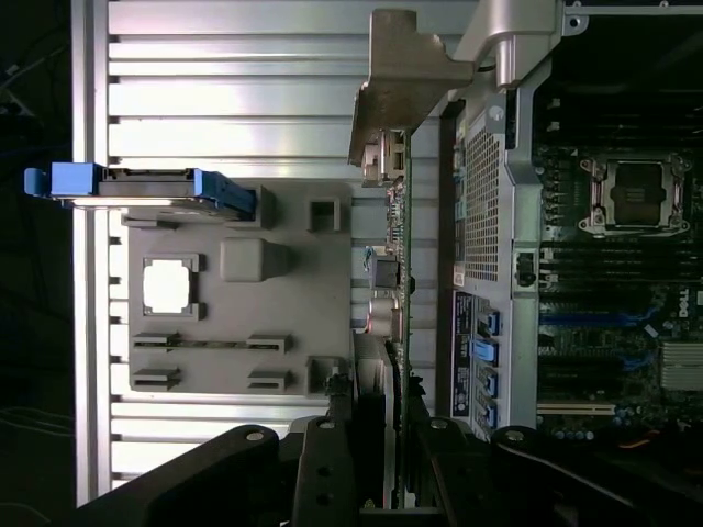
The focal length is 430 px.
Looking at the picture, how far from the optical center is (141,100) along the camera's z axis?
1.401 ft

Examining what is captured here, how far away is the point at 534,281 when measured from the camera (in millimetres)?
254

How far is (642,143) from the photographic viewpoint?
0.393m

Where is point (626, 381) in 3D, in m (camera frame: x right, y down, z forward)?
(0.260, 0.106, 0.402)

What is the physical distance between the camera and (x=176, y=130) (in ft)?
1.399

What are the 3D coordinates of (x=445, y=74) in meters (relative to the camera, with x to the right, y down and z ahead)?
(0.024, -0.049, 0.108)

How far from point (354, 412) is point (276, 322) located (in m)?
0.304

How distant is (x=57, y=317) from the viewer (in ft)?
4.243

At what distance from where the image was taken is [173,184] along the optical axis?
0.271m

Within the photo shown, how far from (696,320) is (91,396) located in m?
0.595

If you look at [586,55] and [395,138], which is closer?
[395,138]

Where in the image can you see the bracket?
(400, 88)

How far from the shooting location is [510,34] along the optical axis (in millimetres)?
252

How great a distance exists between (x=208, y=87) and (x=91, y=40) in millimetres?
130

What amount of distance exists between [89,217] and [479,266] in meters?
0.376

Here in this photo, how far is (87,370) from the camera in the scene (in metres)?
0.434

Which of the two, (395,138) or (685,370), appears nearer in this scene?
(395,138)

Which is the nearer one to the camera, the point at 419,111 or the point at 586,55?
the point at 419,111
